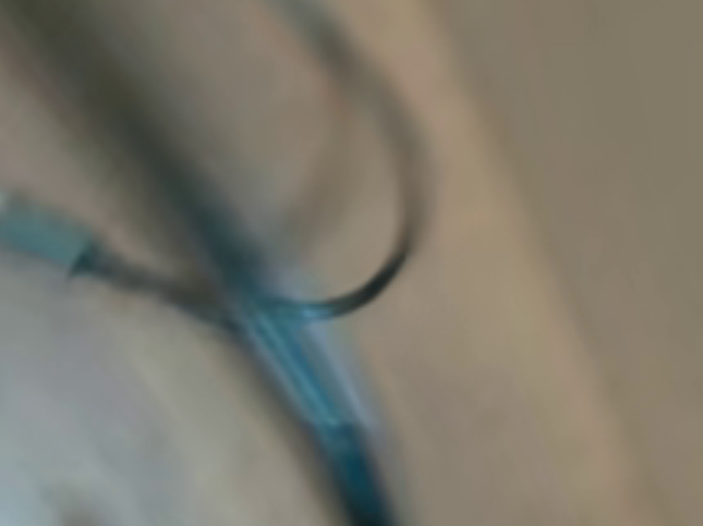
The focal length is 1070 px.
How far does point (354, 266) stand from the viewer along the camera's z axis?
347 millimetres

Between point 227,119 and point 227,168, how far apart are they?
0.047 ft

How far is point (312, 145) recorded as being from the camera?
0.339 meters

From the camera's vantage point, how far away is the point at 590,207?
1.288 ft

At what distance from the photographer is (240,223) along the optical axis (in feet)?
1.041

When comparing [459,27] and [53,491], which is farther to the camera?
[459,27]

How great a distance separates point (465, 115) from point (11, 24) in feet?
0.558

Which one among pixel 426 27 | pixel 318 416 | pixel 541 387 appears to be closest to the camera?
pixel 318 416

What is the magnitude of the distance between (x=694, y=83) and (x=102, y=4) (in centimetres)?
18.1

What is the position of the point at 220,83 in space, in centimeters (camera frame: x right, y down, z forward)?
(-3.6, -5.1, 31.6)

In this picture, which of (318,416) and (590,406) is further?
(590,406)

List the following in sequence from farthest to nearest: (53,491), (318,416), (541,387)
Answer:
(541,387) > (318,416) > (53,491)

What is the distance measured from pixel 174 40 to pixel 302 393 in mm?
108

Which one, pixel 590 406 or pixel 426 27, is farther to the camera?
pixel 590 406

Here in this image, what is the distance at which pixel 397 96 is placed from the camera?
14.47 inches

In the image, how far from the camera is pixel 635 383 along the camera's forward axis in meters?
0.433

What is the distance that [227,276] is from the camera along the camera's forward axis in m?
0.312

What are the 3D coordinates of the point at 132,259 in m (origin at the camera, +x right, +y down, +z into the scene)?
(-0.056, -0.001, 0.291)

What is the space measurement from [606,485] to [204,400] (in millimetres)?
208

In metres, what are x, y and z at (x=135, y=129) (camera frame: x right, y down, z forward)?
(-0.056, -0.035, 0.296)

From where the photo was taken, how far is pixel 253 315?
12.49 inches

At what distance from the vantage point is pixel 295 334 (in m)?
0.327

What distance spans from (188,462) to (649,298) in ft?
0.639
